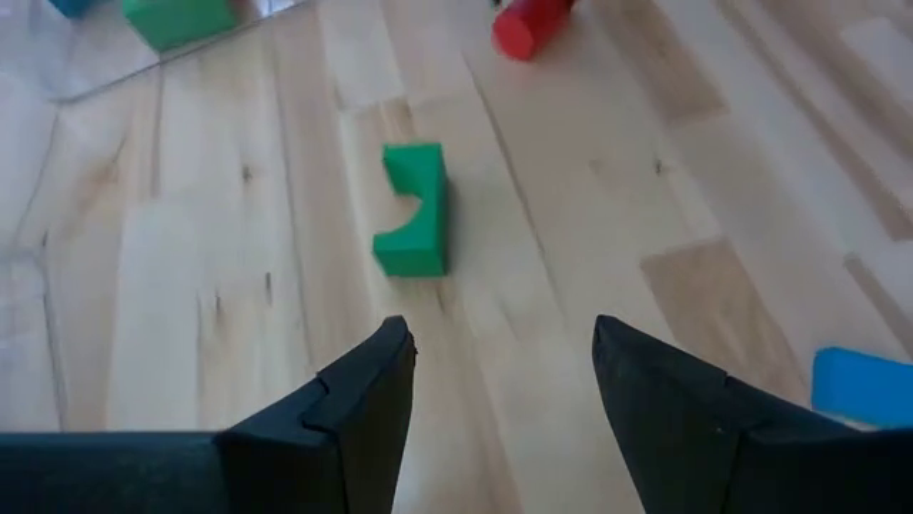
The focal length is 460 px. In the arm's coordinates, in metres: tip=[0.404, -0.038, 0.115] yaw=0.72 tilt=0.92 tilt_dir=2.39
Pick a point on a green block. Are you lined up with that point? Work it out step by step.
Green block: at (173, 22)
Where the gripper would land if lowered vertically: (517, 433)
Gap right in the image: about -0.210 m
Gap up in the image: about 0.257 m
Image right, in the arm's axes = (cos(yaw), sin(yaw)) = (cos(0.72), sin(0.72)) = (0.752, 0.659)
Image up, in the arm's axes = (-sin(yaw), cos(yaw)) = (-0.659, 0.752)
Move = gap right * image right + gap up * image up = -0.210 * (0.752, 0.659) + 0.257 * (-0.659, 0.752) = (-0.327, 0.055) m
Target = tip + move = (0.404, -0.038) + (-0.327, 0.055) = (0.077, 0.017) m
Distance to move = sqrt((-0.327)^2 + 0.055^2) = 0.332 m
Lined up (within 0.02 m)? 0.332 >= 0.02, so no
